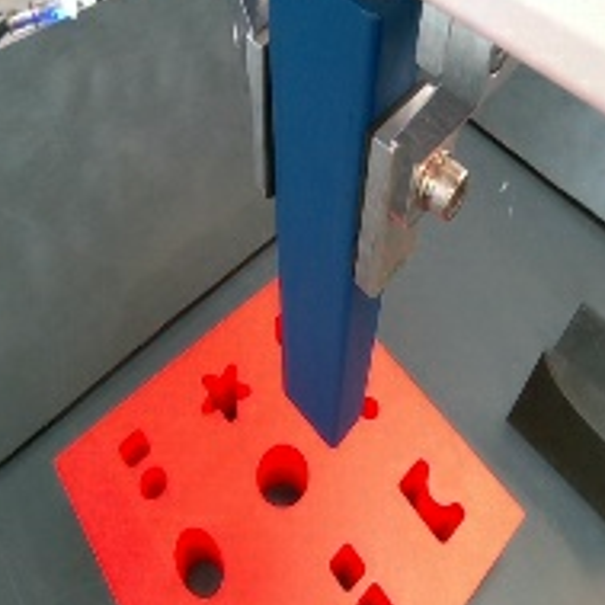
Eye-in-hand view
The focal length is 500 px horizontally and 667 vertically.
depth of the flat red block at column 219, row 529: 32 cm
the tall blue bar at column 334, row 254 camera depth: 15 cm
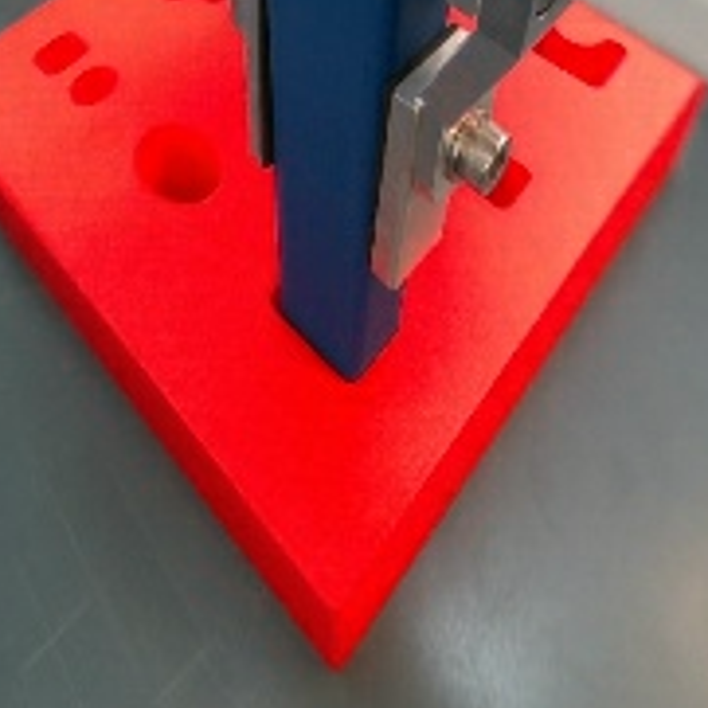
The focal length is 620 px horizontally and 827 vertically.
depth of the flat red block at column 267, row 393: 18 cm
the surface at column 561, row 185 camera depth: 22 cm
